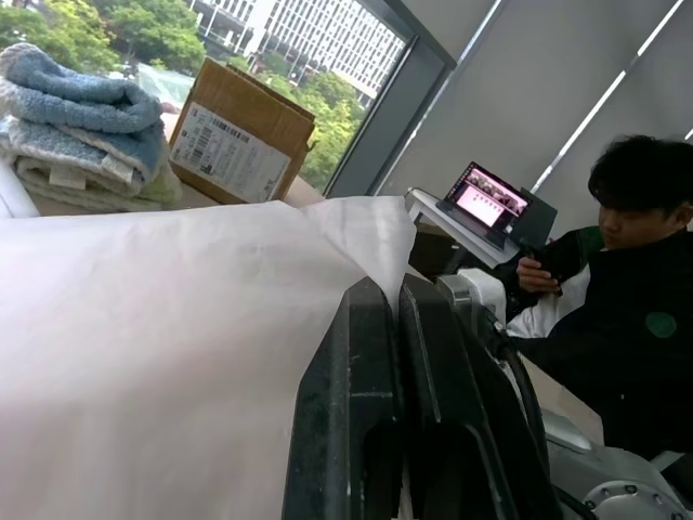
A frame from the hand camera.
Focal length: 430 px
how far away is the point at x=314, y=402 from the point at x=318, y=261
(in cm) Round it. 5 centimeters
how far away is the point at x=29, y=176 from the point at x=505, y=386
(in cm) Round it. 41 centimeters
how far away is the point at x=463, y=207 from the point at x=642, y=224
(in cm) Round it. 39 centimeters
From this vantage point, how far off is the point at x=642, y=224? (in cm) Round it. 87 centimeters
